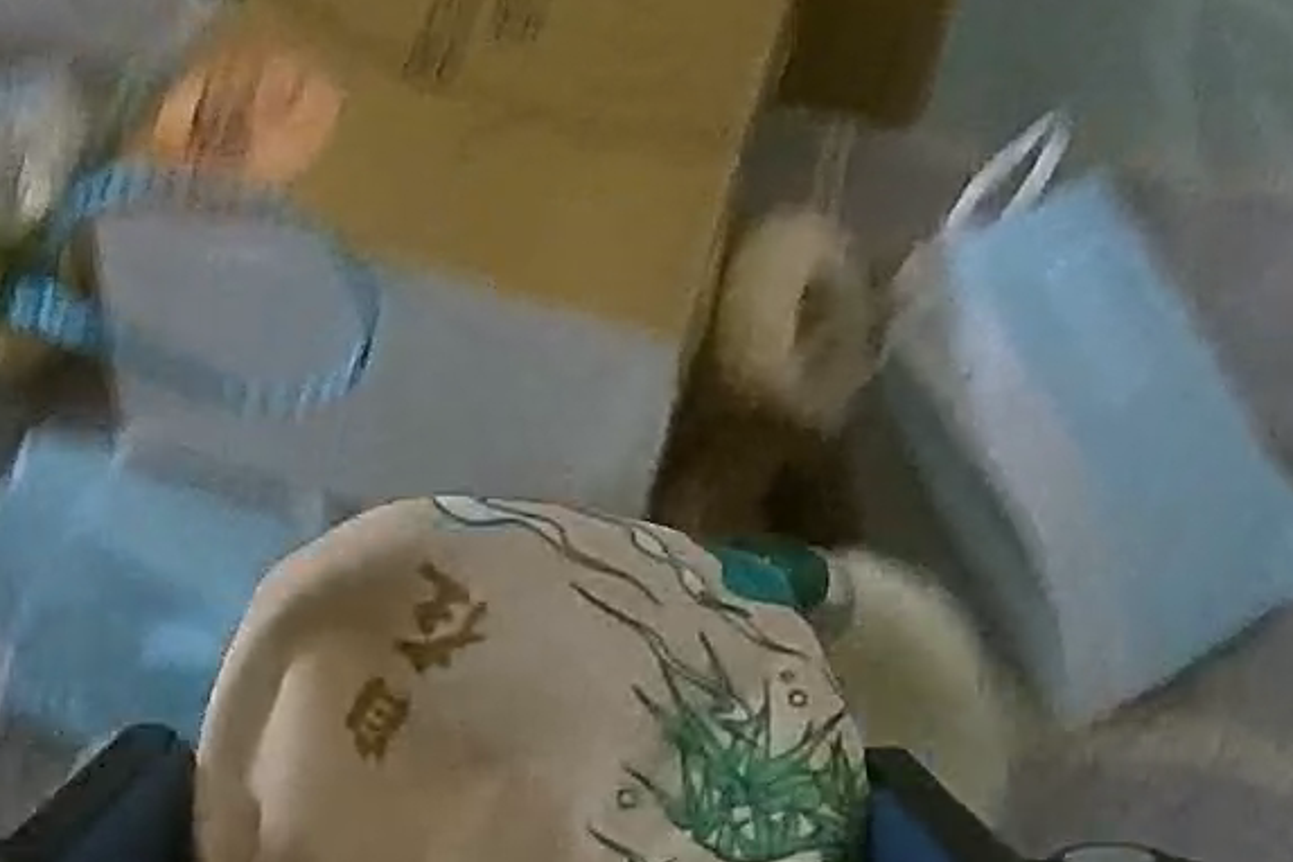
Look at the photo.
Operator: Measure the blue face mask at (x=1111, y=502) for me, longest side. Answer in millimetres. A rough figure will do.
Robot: 86 mm
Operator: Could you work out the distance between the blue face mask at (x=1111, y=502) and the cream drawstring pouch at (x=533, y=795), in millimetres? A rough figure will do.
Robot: 170 mm
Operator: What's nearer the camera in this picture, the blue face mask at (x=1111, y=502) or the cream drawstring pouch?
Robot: the cream drawstring pouch
